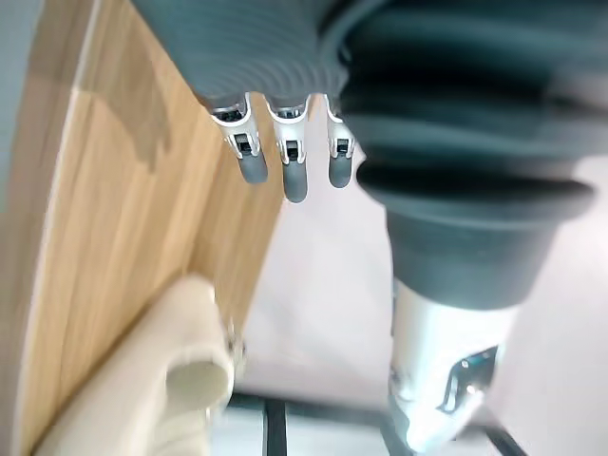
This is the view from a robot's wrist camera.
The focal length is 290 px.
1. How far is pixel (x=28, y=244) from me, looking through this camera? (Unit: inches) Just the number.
3.0
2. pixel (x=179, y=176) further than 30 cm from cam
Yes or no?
no
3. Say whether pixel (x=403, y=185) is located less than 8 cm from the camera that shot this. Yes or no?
yes
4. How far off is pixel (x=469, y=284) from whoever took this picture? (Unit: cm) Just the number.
6.4
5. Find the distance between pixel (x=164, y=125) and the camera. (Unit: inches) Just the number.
5.2
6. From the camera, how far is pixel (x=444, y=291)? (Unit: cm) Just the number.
6.7
